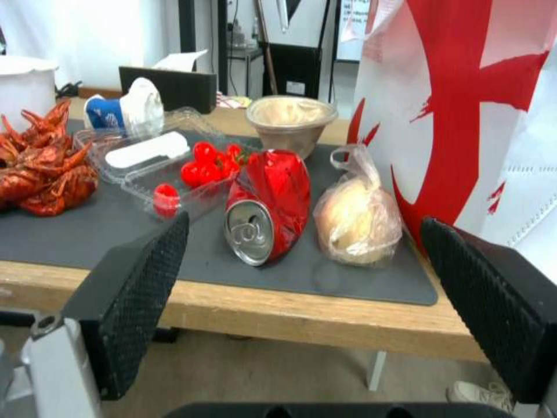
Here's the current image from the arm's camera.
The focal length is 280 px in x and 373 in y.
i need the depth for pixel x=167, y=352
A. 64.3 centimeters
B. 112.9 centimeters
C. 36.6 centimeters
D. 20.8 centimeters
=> B
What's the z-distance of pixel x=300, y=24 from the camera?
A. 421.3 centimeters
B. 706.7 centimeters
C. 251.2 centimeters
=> C
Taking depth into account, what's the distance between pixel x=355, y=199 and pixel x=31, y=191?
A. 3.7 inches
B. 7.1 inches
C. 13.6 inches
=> C
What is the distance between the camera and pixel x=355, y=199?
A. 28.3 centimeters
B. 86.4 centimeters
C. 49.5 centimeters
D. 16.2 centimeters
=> A
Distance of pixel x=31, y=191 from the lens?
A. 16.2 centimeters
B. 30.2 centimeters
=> B
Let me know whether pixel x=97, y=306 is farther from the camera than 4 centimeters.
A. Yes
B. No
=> A
